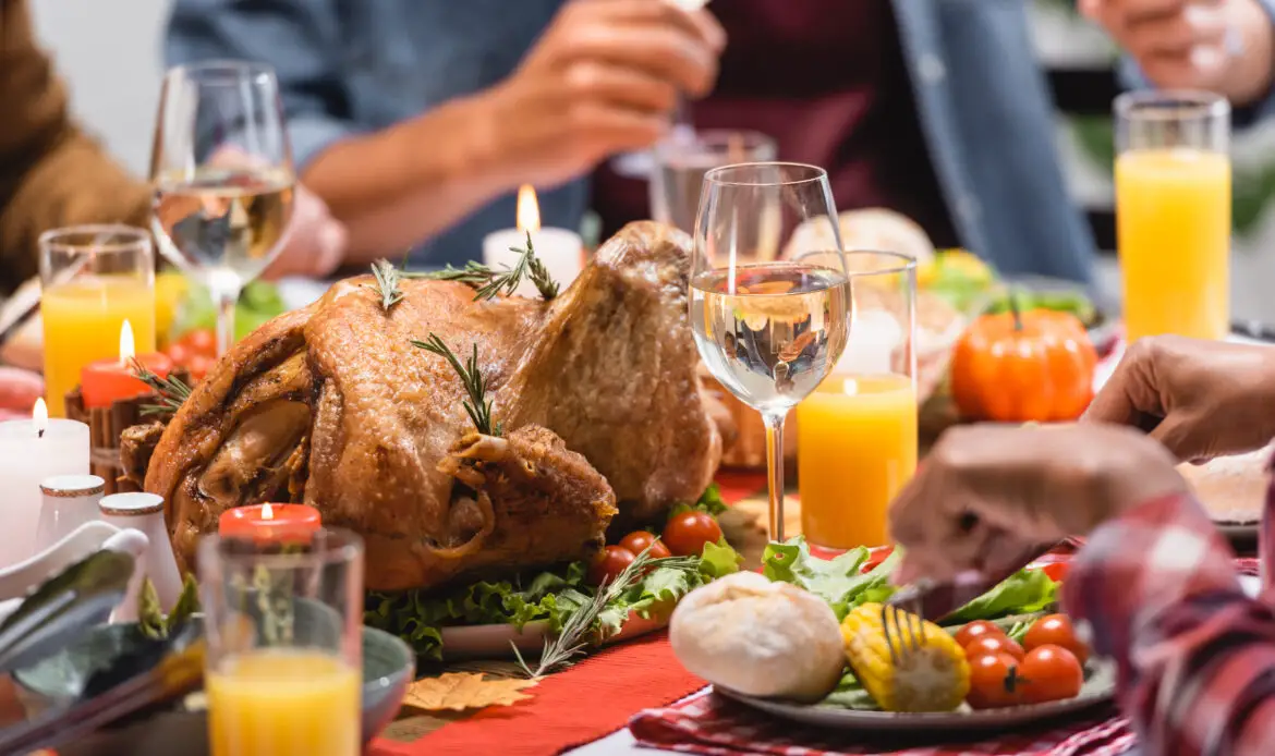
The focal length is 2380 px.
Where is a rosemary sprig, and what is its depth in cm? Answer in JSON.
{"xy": [594, 611], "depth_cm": 132.9}
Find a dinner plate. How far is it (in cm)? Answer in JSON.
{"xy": [943, 719], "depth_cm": 116.8}
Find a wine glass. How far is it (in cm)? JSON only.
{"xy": [769, 296], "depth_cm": 132.6}
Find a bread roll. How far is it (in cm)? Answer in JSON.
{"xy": [759, 637], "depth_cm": 118.6}
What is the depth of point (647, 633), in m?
1.36
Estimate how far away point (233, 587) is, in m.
1.04
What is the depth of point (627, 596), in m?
1.35
